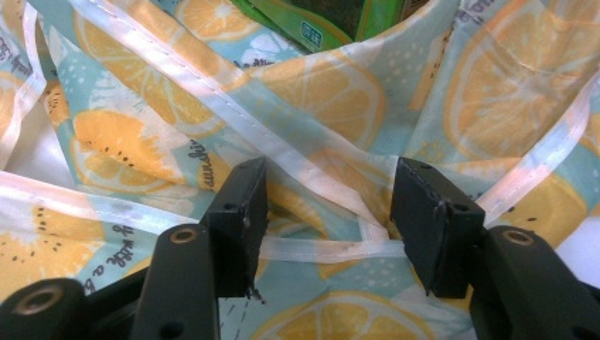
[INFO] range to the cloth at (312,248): 0.091 meters.
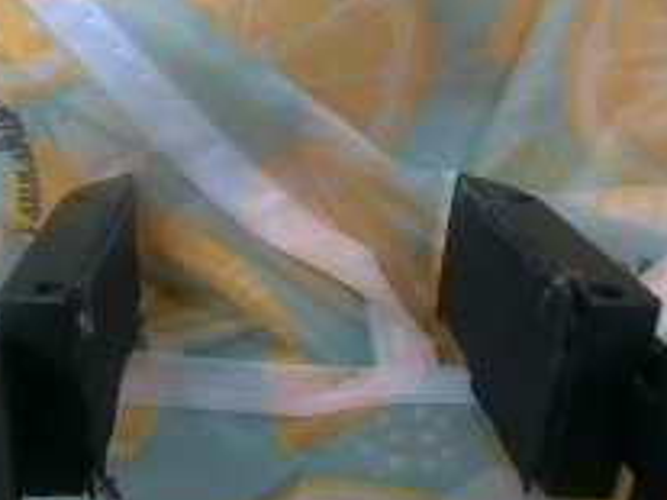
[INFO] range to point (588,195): 0.113 meters.
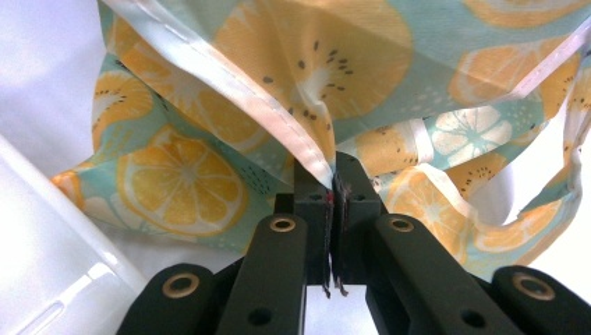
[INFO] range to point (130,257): 0.122 meters.
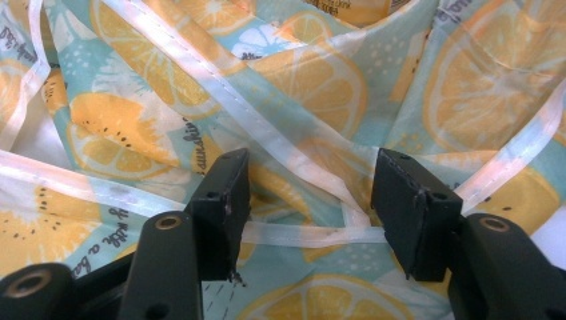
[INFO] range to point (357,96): 0.125 meters.
